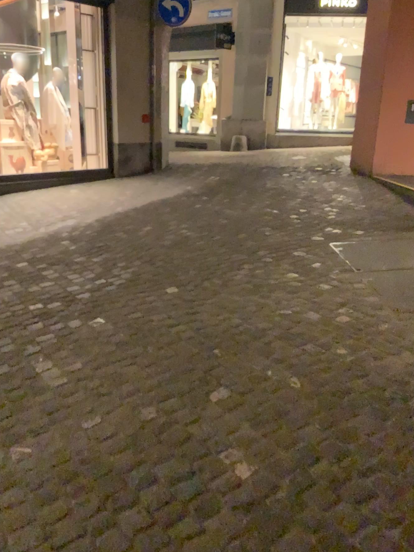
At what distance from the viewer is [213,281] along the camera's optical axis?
3.57 m

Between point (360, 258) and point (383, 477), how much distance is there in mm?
2382

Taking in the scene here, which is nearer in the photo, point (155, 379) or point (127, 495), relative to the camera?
point (127, 495)

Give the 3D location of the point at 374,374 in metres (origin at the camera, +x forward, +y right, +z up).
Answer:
(2.34, 0.78, -0.46)

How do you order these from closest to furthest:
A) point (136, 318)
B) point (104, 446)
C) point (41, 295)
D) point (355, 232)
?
point (104, 446) < point (136, 318) < point (41, 295) < point (355, 232)

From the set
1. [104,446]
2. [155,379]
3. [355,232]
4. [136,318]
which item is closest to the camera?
[104,446]

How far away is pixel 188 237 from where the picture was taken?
184 inches

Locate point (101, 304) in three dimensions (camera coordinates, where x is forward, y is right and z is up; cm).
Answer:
(327, -69, -19)

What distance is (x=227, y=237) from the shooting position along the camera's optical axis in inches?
182

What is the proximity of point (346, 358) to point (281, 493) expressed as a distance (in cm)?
99

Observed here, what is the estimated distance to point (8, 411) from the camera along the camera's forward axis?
7.20 feet

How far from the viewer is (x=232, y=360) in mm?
2502

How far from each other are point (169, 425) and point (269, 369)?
0.61 metres

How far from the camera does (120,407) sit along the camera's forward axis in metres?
2.17

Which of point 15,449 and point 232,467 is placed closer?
point 232,467

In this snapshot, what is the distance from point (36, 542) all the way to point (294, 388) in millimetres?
1203

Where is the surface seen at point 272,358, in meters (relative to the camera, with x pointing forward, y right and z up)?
(2.51, 0.33, -0.41)

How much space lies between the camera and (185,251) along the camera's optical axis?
4.29 meters

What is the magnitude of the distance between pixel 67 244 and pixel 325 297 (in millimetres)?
2615

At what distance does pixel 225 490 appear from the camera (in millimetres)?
1678

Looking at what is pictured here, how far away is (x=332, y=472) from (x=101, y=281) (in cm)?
238

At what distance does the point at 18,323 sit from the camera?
3071 millimetres
